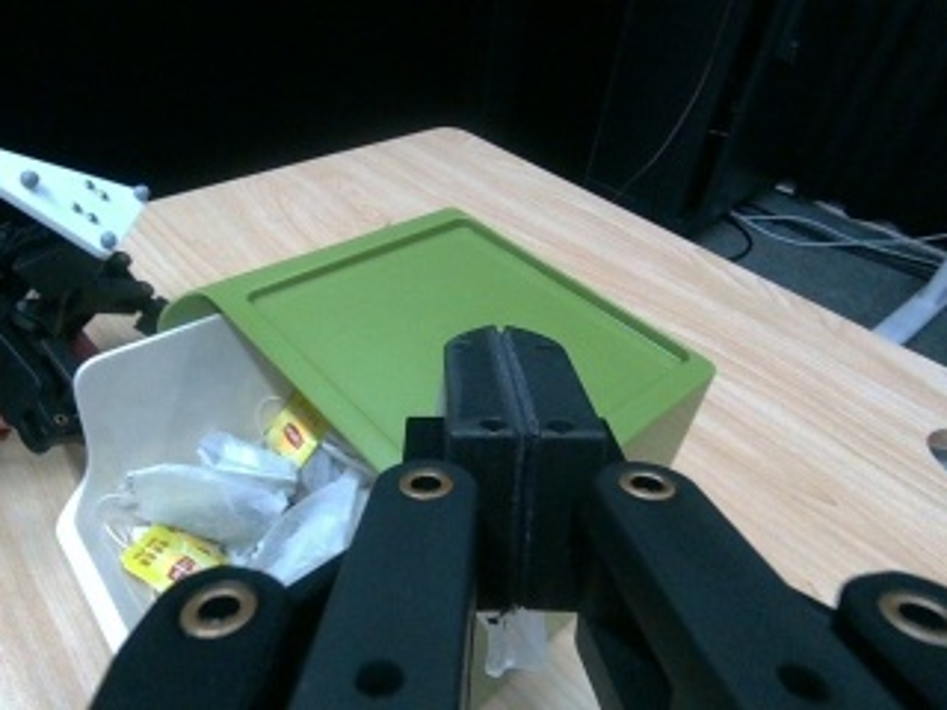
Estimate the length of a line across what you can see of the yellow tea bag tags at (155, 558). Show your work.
Real size ~ 3.1 cm
Opposite edges: (128, 571), (201, 538)
Size in pixels = sqrt((201 - 128)**2 + (571 - 538)**2) = 80 px
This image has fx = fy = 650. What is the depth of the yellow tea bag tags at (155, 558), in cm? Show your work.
Depth = focal length * real size / size in pixels = 650 * 3.1 / 80 = 25.2 cm
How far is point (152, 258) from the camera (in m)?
0.473
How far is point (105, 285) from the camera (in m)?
0.340
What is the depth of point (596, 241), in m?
0.543
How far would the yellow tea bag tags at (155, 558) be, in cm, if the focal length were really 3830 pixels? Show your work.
Depth = focal length * real size / size in pixels = 3830 * 3.1 / 80 = 148.4 cm
